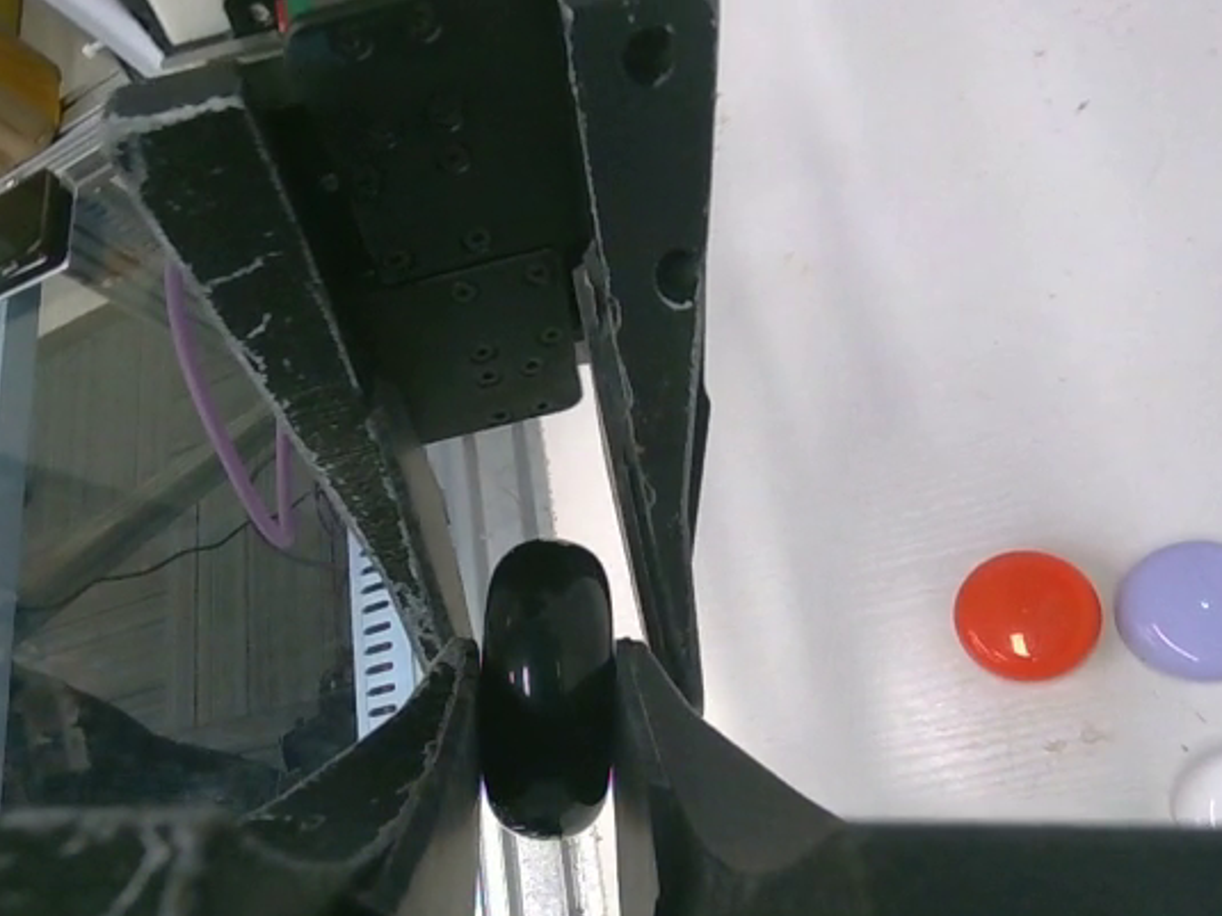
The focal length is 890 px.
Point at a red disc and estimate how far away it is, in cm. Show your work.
Pixel: (1026, 611)
Endpoints: (1027, 551), (1027, 679)
Size in the image = 679 - 551 = 128 px
Physical size ≈ 4.7 cm
Distance = focal length * physical size / size in the image = 890 * 4.7 / 128 = 32.7 cm
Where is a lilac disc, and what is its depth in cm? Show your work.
Pixel: (1200, 606)
Endpoints: (1201, 542), (1201, 679)
Size in the image = 679 - 542 = 137 px
Physical size ≈ 4.7 cm
Distance = focal length * physical size / size in the image = 890 * 4.7 / 137 = 30.5 cm
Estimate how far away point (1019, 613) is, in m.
0.324
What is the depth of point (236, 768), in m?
0.531
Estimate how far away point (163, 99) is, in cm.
11.7
